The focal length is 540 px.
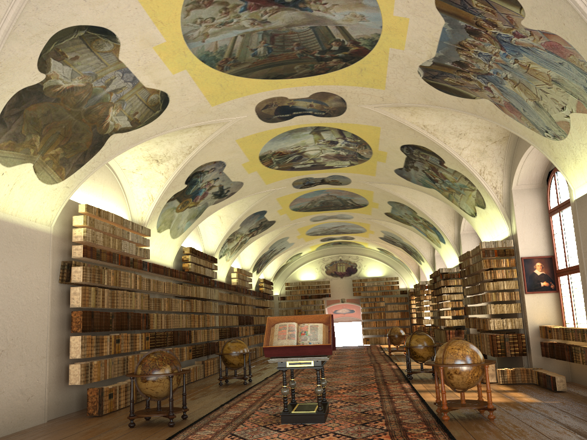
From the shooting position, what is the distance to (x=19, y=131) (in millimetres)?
9815

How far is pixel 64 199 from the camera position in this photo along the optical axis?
12.1m

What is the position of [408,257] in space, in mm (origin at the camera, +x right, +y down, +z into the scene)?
(8131, 2637, 38020)

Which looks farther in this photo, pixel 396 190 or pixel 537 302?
pixel 396 190

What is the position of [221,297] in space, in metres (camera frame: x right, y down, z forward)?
(-3.25, 3.48, 24.08)

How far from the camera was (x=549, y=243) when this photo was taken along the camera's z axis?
48.3 ft

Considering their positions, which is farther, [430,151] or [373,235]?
[373,235]

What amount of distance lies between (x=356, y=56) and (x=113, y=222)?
7343 millimetres

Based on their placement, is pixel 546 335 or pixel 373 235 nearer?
pixel 546 335

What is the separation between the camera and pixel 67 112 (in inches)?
412

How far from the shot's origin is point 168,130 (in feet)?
44.0

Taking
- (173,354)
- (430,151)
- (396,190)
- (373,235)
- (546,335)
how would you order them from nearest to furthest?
1. (173,354)
2. (546,335)
3. (430,151)
4. (396,190)
5. (373,235)

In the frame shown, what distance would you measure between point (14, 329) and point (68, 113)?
4.35 metres

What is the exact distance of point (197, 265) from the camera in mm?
21626

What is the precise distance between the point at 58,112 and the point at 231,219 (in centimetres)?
1340

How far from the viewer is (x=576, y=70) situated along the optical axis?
27.9 ft

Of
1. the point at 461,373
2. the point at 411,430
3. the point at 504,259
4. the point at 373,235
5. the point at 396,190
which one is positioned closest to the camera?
the point at 411,430

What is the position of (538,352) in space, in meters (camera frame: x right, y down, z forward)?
(6.50, 3.52, 14.24)

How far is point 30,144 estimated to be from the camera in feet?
33.7

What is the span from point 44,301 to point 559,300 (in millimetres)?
12844

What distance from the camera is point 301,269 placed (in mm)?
41254

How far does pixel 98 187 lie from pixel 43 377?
533cm

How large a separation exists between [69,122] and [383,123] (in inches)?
323
